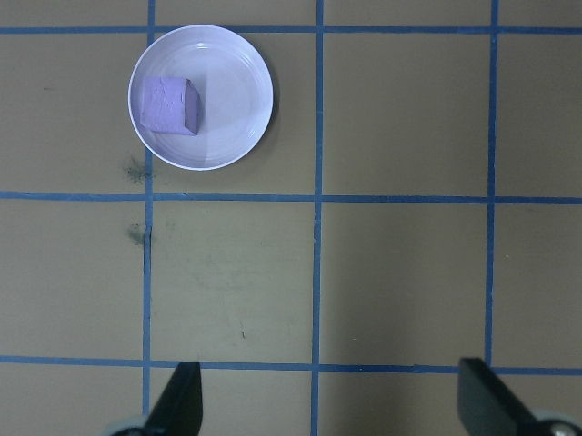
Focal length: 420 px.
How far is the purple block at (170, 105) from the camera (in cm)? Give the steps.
True size ~ 7.2 cm
Edge pixels: (142, 105), (198, 106)
Size in the image = sqrt((198 - 142)**2 + (106 - 105)**2) = 56 px
Distance = focal length * true size / size in the image = 420 * 7.2 / 56 = 54.0 cm
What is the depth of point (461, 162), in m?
0.587
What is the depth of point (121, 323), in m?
0.600
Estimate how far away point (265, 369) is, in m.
0.594
